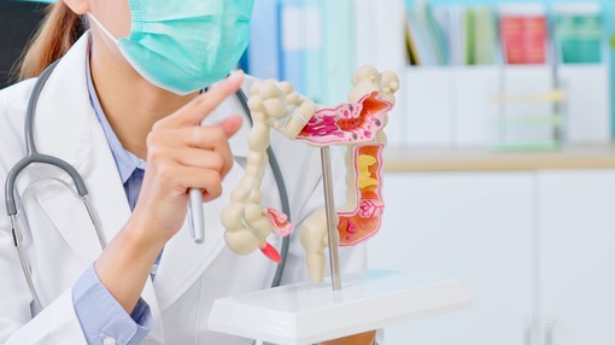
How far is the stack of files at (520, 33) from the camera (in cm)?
249.8
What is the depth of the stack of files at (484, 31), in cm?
252.3
